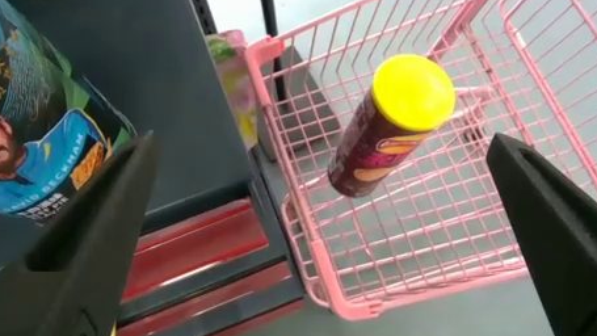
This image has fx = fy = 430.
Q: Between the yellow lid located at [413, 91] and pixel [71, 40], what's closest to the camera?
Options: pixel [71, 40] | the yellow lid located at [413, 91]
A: pixel [71, 40]
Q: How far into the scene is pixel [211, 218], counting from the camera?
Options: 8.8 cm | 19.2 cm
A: 19.2 cm
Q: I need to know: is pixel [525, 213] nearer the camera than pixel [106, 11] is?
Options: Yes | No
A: Yes
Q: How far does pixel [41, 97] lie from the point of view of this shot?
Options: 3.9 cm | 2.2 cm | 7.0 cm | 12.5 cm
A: 12.5 cm
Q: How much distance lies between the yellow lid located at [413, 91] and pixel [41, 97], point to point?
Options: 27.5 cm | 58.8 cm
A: 27.5 cm
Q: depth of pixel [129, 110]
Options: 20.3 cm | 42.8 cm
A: 20.3 cm
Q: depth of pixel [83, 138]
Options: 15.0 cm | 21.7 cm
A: 15.0 cm
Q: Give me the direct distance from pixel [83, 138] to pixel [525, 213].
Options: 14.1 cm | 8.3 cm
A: 14.1 cm
